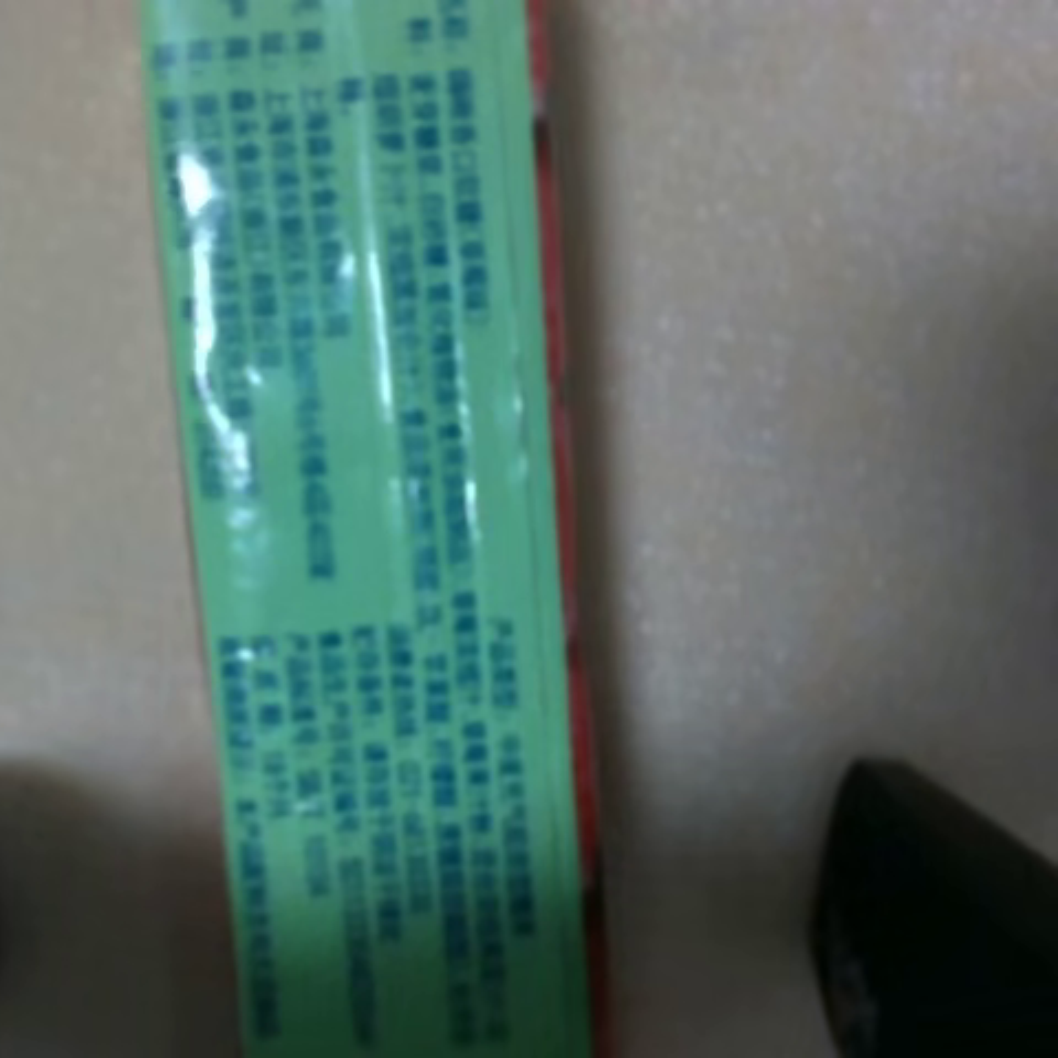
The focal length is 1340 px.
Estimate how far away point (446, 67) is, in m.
0.10
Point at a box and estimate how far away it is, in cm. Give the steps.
Location: (375, 554)
Edge pixels: (191, 541), (572, 514)
Size in pixels = sqrt((572 - 191)^2 + (541 - 514)^2) = 382 px
Real size ≈ 3.0 cm
Distance from the camera = focal length * real size / size in pixels = 1340 * 3.0 / 382 = 10.5 cm
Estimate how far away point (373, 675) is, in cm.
10.7
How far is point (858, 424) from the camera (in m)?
0.12
